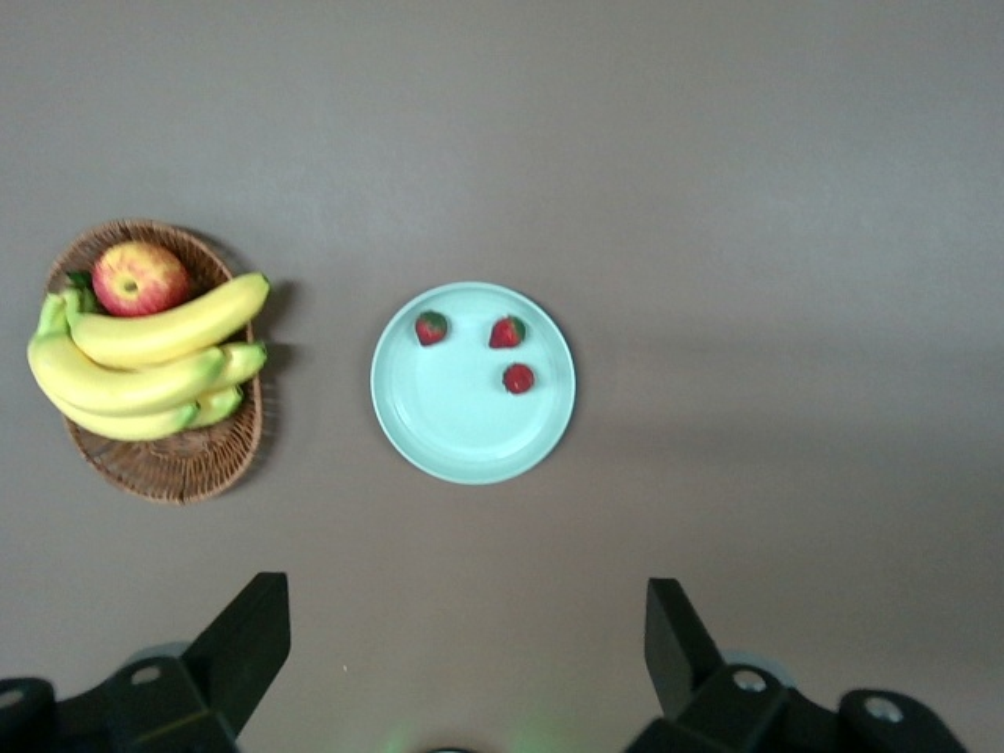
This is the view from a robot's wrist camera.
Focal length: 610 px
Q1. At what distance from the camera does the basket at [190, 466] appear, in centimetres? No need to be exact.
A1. 63cm.

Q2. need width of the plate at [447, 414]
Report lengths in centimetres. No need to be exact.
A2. 20cm.

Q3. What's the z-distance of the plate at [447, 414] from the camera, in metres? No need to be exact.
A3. 0.62m.

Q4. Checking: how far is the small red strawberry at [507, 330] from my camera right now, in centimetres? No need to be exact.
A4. 57cm.

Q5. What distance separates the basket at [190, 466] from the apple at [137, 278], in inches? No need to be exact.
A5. 8in.

